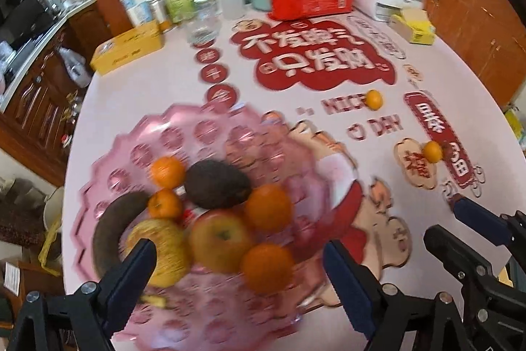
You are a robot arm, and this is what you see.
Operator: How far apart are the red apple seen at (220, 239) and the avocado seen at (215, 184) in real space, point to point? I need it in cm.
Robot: 5.2
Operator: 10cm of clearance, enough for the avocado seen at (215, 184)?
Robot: yep
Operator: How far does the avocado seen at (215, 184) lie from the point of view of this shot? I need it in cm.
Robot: 21.3
